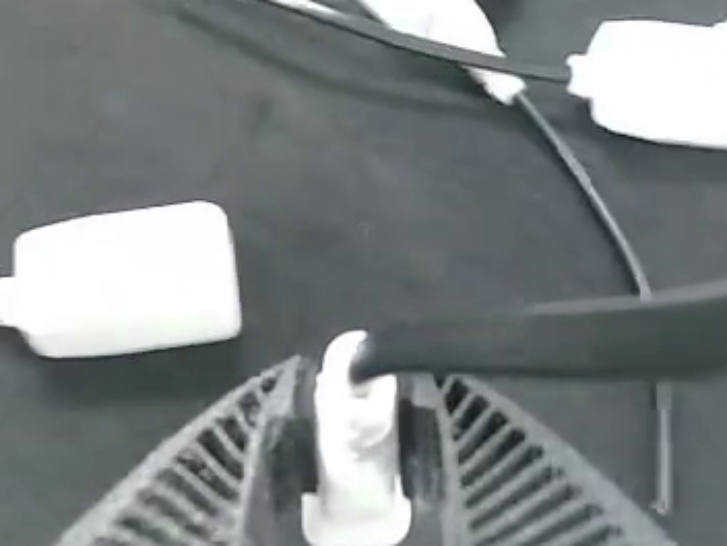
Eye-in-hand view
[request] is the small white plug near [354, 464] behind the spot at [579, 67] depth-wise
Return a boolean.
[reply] false
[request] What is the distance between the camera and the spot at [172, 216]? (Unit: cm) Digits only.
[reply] 22.3
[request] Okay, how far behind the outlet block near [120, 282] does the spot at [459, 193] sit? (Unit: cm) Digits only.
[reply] 3.8
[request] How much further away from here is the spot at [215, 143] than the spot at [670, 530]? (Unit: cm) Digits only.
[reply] 4.1
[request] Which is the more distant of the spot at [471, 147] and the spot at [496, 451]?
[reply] spot at [471, 147]
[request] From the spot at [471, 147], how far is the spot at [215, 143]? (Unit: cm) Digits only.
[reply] 7.1
